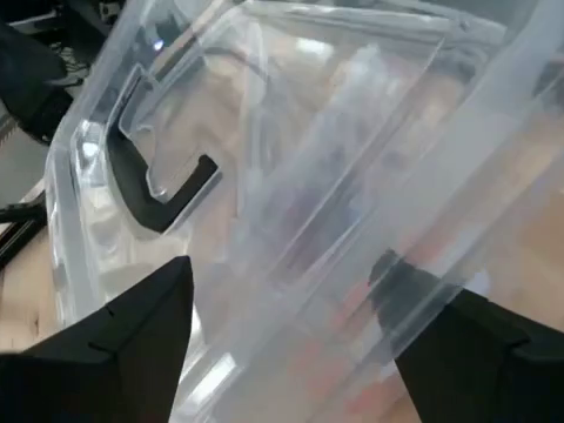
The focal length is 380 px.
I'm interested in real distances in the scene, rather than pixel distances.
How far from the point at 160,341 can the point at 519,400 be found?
0.200 feet

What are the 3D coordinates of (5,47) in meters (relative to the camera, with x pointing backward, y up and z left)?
(-0.233, 0.107, 0.181)

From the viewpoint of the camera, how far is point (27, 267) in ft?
1.929

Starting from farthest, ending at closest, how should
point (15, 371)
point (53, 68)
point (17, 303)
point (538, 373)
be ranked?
point (17, 303) → point (53, 68) → point (538, 373) → point (15, 371)

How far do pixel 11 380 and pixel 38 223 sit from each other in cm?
72.4

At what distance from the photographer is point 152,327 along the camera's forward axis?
6.9cm

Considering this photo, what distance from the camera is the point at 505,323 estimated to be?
70 millimetres

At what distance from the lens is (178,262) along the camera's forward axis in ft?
0.306

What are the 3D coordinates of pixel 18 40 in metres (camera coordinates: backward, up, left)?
(-0.233, 0.112, 0.172)

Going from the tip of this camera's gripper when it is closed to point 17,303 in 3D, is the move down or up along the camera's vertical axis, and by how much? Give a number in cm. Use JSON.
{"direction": "down", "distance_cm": 12.2}

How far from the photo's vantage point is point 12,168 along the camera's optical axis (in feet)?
10.138

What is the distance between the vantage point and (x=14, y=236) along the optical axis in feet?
2.097

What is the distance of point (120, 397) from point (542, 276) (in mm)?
252

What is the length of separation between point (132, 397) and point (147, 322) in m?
0.012

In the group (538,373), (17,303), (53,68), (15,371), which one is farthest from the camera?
(17,303)

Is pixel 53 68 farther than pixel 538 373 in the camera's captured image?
Yes

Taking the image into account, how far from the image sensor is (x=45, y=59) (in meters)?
0.236

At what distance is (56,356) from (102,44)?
287 mm

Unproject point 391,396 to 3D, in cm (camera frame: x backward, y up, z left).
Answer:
(-23.5, -11.1, -6.5)

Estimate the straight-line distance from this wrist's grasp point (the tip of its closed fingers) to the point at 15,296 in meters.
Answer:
0.621

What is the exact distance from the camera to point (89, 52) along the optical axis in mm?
290

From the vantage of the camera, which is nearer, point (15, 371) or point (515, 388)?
point (15, 371)

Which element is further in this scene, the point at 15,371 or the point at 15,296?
the point at 15,296

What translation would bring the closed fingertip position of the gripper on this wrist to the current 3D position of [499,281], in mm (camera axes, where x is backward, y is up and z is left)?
(-135, -24, -132)

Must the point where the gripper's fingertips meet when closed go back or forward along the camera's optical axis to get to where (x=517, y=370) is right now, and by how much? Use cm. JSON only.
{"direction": "back", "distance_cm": 5.0}

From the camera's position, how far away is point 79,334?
60 millimetres
